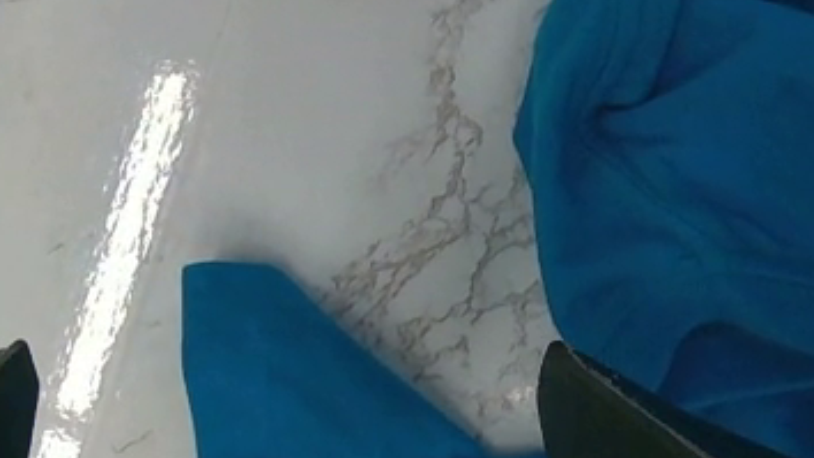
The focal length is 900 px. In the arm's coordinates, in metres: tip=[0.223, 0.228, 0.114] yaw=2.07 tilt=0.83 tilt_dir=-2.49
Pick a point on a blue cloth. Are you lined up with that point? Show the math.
Blue cloth: at (776, 130)
Going straight down, the gripper lands at: (348, 302)
Offset right in the picture ≈ 0.097 m
Offset up in the picture ≈ 0.043 m
Picture right, in the arm's axes = (cos(yaw), sin(yaw)) = (cos(2.07), sin(2.07)) = (-0.479, 0.878)
Picture up, in the arm's axes = (-sin(yaw), cos(yaw)) = (-0.878, -0.479)
Move = offset right × picture right + offset up × picture up = 0.097 × (-0.479, 0.878) + 0.043 × (-0.878, -0.479) = (-0.084, 0.065) m
Target = tip + move = (0.223, 0.228) + (-0.084, 0.065) = (0.139, 0.293) m
Length of the move = √((-0.084)² + 0.065²) = 0.106 m
Lined up (within 0.02 m)? 0.106 ≥ 0.02, so no
